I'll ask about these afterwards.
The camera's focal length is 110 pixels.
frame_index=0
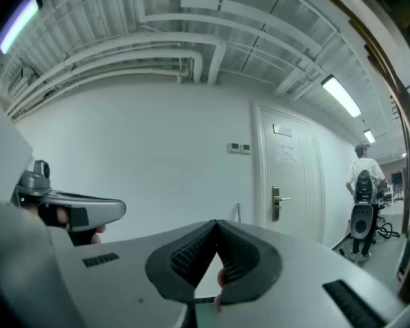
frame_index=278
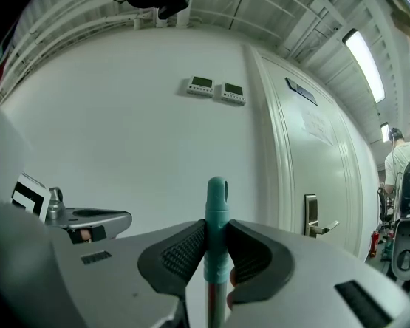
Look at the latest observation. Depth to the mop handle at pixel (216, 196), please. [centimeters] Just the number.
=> 10.0
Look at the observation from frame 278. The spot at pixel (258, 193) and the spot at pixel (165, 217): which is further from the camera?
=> spot at pixel (258, 193)
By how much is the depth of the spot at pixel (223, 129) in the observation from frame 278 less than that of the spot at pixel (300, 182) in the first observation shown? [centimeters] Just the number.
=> 72.1
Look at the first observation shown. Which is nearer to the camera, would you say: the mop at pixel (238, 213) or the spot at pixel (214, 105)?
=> mop at pixel (238, 213)
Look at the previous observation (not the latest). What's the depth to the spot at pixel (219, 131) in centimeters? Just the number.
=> 101.7
